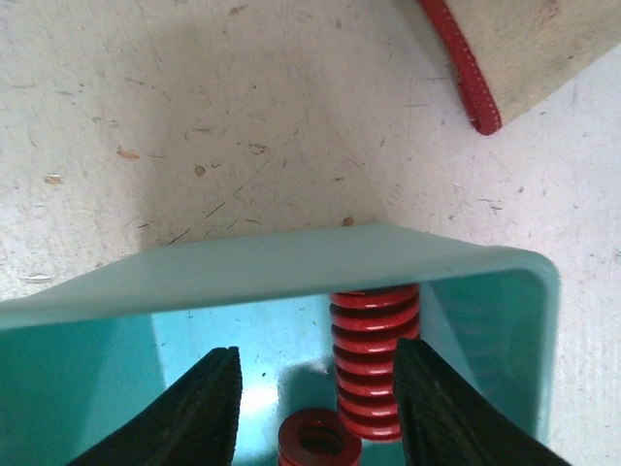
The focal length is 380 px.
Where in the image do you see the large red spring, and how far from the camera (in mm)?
(374, 364), 113 mm

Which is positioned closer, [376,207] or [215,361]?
[215,361]

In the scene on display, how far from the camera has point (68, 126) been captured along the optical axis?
11.9 cm

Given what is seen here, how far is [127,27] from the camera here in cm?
11.5

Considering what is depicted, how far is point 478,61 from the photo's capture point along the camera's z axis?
0.113 metres

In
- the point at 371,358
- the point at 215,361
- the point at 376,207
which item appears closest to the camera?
the point at 215,361

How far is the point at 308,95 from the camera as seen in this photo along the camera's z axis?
0.410 feet

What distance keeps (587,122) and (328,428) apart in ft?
0.482

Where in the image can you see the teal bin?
[244, 273]

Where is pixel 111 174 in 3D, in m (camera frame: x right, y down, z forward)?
(-0.065, -0.019, 0.123)

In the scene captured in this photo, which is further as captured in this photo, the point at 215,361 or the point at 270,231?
the point at 270,231

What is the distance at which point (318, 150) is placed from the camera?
0.423ft

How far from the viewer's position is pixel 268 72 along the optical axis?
0.401 ft

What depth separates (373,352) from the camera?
0.371ft

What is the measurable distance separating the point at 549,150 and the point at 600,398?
0.368ft

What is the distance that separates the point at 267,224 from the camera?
0.434ft

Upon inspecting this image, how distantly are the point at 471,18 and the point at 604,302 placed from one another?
0.412 ft

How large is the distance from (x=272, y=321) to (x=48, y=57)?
0.112 m

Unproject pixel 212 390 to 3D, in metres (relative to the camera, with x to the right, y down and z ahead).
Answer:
(-0.018, 0.030, 0.071)
